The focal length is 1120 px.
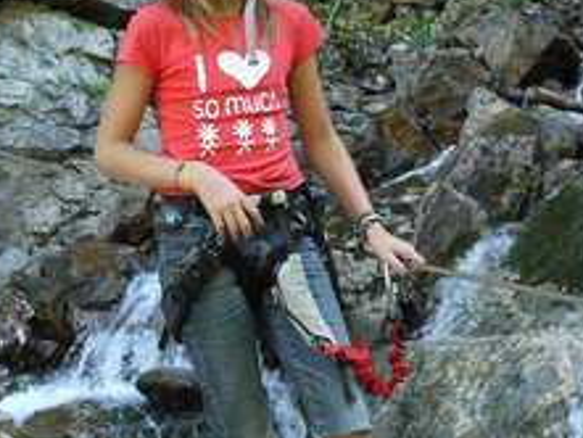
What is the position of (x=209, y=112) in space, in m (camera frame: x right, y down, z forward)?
(-0.17, -0.23, 2.37)

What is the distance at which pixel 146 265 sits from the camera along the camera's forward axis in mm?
7099

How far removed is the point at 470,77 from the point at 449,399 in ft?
11.3

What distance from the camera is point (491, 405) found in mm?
5206

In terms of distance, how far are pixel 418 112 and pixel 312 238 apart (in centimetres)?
580

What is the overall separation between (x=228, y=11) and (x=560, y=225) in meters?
4.28

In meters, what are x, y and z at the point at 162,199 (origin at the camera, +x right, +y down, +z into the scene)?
(-0.28, -0.04, 2.39)

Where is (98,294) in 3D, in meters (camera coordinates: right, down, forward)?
(-1.16, 0.45, 6.72)

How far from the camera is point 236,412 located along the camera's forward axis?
239 centimetres

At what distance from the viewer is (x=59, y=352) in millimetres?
6492

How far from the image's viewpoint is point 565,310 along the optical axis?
5.88m

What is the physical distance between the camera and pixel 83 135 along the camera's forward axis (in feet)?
26.0

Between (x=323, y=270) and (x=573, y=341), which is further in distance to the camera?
(x=573, y=341)

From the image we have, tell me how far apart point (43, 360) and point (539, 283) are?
9.23ft

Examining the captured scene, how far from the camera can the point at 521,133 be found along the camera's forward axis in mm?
7044

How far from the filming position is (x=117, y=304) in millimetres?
6715

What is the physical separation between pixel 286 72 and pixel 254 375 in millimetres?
668

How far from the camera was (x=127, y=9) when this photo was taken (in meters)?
8.14

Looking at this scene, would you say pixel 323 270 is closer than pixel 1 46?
Yes

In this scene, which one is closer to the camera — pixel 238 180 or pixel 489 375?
pixel 238 180

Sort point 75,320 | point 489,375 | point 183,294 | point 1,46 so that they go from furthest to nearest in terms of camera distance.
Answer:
point 1,46
point 75,320
point 489,375
point 183,294

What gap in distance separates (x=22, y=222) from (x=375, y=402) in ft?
10.2

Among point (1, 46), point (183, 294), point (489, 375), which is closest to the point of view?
point (183, 294)
